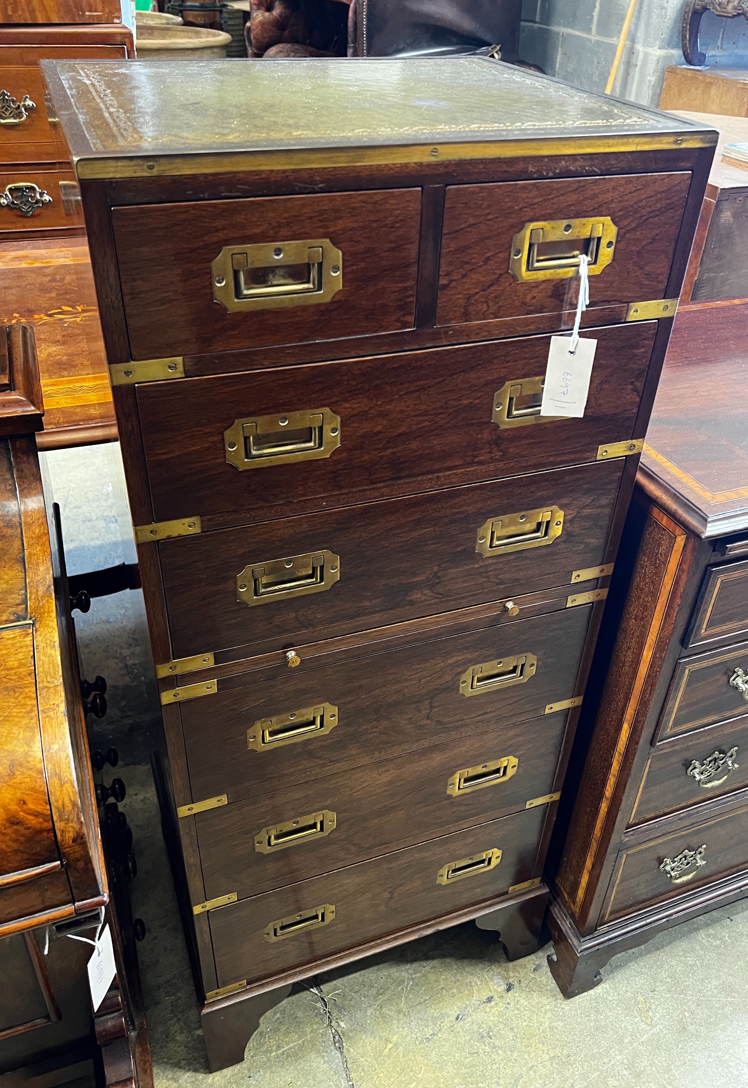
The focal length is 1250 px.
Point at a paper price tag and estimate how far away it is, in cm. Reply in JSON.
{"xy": [567, 378], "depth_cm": 135.8}
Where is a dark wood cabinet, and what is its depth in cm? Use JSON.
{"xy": [370, 477], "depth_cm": 133.5}
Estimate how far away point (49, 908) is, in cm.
114.6
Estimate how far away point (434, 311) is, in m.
1.26
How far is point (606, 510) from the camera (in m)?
1.50
